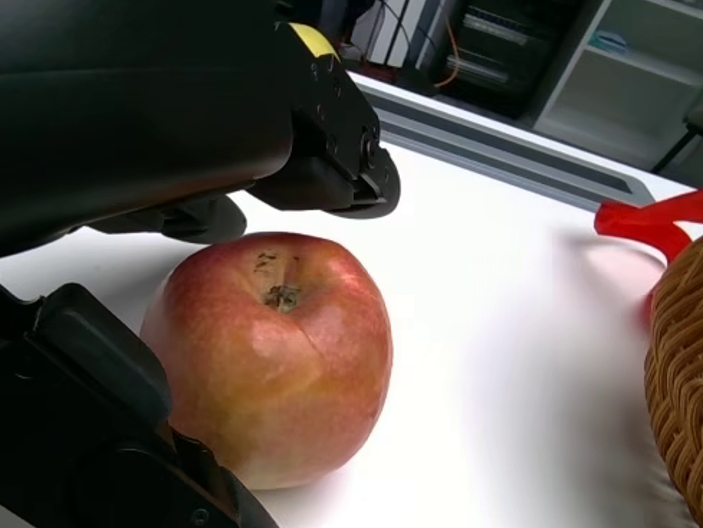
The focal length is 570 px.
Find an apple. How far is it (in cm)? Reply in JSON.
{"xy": [269, 353], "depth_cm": 12.7}
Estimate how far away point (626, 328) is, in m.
0.278
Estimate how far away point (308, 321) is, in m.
0.134
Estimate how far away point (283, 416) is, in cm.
12.8
